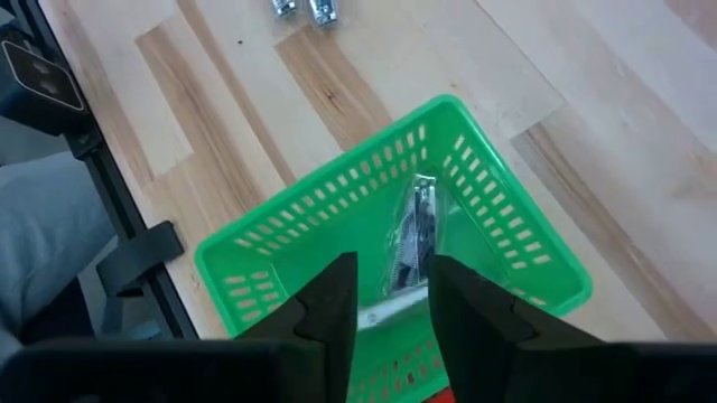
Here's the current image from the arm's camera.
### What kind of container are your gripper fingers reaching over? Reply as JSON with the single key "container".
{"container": "green plastic basket"}

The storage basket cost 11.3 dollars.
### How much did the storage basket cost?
The storage basket cost 11.3 dollars.

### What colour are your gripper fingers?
My gripper fingers are black.

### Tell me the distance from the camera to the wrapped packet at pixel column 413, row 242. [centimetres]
21.4

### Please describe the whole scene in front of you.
A green plastic basket with slotted sides sits on a wooden surface, with a clear-wrapped item containing dark and silvery parts inside it. My two black gripper fingers reach over the basket, and parts of other shiny items show at the top edge. On the left, grey-blue fabric and some black equipment are visible beyond the edge of the surface.

